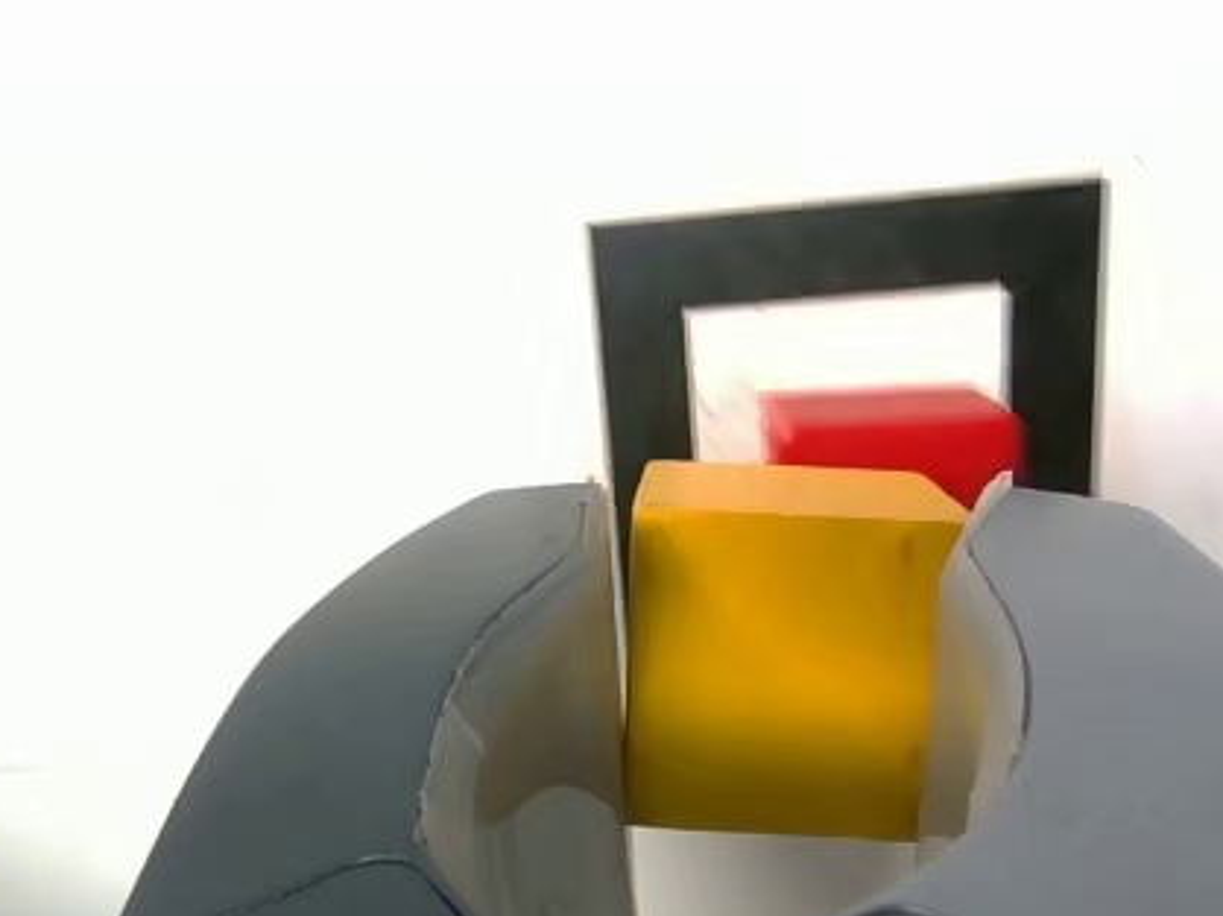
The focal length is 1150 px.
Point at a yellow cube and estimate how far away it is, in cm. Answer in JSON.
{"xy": [779, 583], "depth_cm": 12.4}
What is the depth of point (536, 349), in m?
0.230
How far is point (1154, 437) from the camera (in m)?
0.225
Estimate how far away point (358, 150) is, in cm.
22.0
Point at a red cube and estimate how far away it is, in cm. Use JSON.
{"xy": [955, 437], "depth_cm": 19.5}
